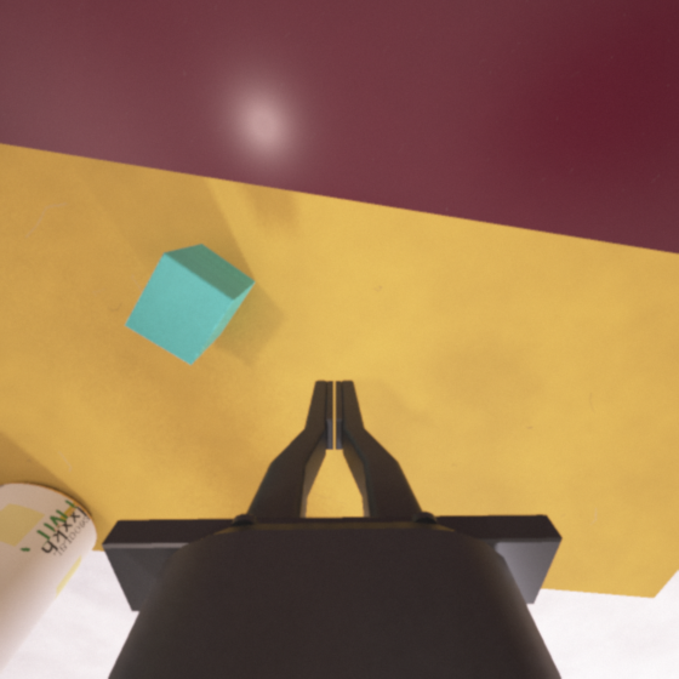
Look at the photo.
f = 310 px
What is the two-direction offset between the gripper axis and the block at (188, 301) in inches? A rough figure will do. Return JSON. Use signs: + is right and up.
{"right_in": -2, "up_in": 1}

Before grasping the spot at (4, 178), does the gripper need to go left? Return JSON.
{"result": true}

To aim at the spot at (525, 307), must I shift up or down in what my camera sees? Return JSON.
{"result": "up"}

Please report the left/right offset of the spot at (525, 307) from the gripper. [inches] A rough figure will do. Return JSON. Count right as positive.
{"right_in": 4}

Question for the scene: gripper goes 3 inches ahead in its facing direction — is the spot at (525, 307) still beyond it? Return JSON.
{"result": false}

vertical gripper-frame offset to the spot at (4, 178) in inches? A rough figure will do. Return JSON. Positive means up.
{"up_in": 3}

How far is the block at (188, 301) from me, looking through this camera in inches? A rough figure will do. Return JSON.
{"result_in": 5}

